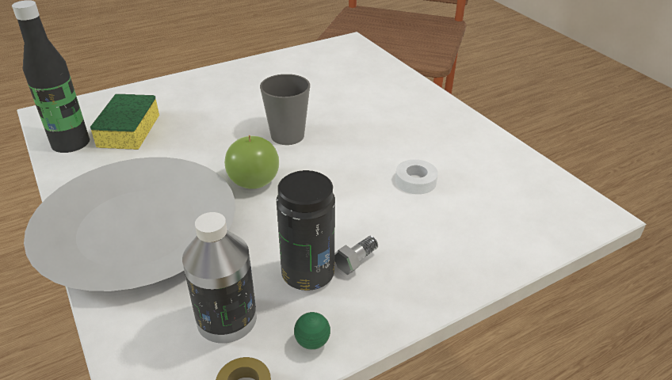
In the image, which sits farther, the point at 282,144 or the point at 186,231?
the point at 282,144

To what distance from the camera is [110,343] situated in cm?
62.2

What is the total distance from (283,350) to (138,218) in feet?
0.99

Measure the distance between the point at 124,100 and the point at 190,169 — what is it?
0.22 metres

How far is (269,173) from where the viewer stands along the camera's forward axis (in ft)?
2.65

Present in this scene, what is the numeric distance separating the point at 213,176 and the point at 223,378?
340 millimetres

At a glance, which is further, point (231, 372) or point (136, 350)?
point (136, 350)

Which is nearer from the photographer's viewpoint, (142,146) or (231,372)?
(231,372)

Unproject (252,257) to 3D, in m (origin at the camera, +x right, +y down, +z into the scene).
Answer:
(-0.108, 0.087, 0.727)

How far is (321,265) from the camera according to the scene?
657 mm

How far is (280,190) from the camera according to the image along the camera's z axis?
0.61m

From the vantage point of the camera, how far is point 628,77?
102.91 inches

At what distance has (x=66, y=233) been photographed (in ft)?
2.45

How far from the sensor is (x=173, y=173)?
0.84m

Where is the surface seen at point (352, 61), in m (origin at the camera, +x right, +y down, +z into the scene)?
(0.034, -0.269, 1.178)

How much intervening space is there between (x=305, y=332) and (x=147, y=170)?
15.65 inches

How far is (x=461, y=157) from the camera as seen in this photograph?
907 mm
